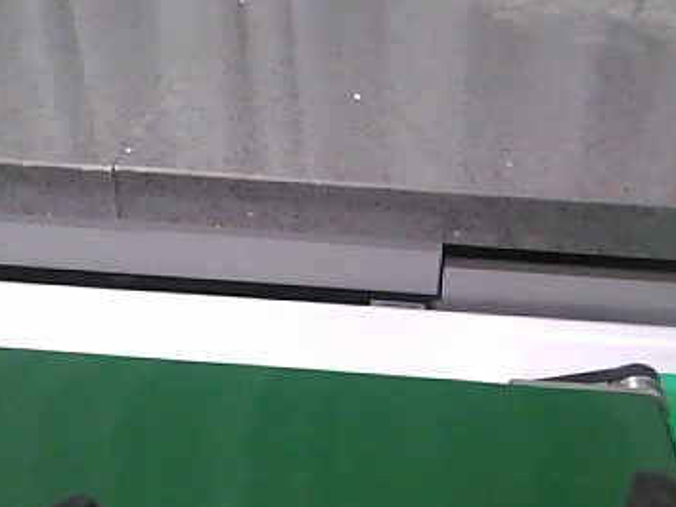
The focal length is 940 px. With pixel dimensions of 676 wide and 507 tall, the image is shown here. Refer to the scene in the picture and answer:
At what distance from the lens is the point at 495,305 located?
0.66 meters

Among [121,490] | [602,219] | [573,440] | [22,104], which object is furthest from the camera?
[22,104]

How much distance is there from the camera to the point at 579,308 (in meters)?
0.65

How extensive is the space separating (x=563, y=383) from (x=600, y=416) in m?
0.03

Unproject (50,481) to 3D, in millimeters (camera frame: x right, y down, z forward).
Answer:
(-124, 98, 406)

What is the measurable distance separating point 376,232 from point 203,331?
133mm

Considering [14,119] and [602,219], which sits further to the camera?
[14,119]

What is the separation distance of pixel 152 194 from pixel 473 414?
0.934ft

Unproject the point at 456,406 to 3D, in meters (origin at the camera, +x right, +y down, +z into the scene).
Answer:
(0.058, 0.074, 0.454)

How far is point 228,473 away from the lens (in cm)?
41.2

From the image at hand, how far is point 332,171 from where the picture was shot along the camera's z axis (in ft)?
2.05

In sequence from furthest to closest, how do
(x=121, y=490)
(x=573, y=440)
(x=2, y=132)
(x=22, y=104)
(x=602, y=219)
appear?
(x=22, y=104) > (x=2, y=132) > (x=602, y=219) > (x=573, y=440) > (x=121, y=490)

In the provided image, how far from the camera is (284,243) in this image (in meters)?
0.65

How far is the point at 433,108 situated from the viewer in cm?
73.0

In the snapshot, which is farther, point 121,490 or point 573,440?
point 573,440

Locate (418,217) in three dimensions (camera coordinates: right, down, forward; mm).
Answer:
(53, -24, 616)

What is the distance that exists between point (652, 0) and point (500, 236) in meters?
0.53

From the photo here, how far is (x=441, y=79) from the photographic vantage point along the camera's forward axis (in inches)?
30.97

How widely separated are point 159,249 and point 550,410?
31.9cm

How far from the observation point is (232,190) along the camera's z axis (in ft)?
2.04

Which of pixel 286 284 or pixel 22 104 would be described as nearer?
pixel 286 284

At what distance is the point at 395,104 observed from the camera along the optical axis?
736mm

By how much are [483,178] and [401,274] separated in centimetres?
8.8
